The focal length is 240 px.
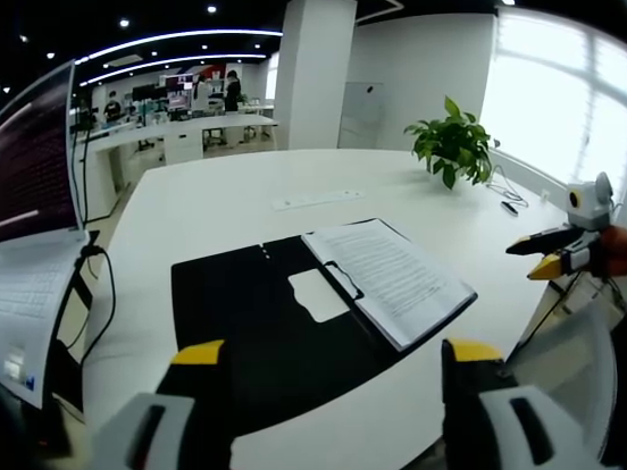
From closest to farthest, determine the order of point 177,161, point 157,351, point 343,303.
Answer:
point 157,351
point 343,303
point 177,161

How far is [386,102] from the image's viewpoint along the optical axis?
2.884 meters

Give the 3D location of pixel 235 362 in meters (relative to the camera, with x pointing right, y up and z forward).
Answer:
(-0.101, -0.159, 0.260)

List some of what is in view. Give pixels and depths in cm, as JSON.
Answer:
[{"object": "folder", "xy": [255, 315], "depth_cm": 32.9}]

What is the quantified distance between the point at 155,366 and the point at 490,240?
2.676ft

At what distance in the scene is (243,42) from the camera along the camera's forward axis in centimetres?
501.6

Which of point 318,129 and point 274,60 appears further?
point 274,60

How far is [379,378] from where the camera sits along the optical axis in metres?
0.251

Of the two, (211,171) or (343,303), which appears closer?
(343,303)

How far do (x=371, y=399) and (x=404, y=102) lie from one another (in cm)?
328.2

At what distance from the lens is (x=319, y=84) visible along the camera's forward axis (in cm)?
255.7

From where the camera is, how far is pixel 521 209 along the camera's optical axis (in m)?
0.854

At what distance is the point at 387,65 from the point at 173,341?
12.172 feet

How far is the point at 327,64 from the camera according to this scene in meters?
2.420

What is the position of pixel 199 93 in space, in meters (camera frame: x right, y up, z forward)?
(-2.218, 2.634, 3.575)

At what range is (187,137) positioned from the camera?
1935 mm

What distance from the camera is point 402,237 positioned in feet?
1.709

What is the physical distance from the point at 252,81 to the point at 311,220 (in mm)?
8090
